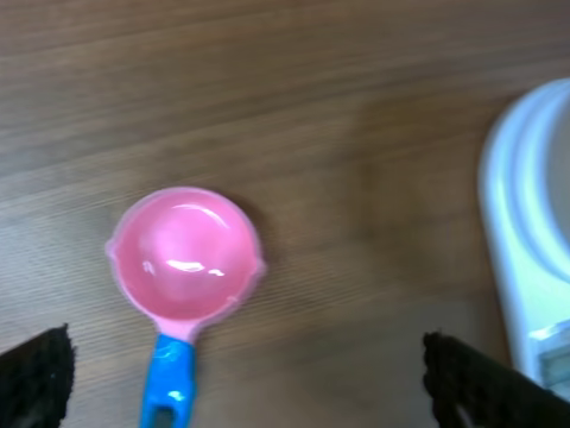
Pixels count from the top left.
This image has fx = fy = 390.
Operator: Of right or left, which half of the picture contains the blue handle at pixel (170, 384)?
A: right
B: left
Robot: B: left
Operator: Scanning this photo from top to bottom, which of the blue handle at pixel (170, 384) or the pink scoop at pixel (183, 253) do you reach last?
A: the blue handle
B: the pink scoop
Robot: A: the blue handle
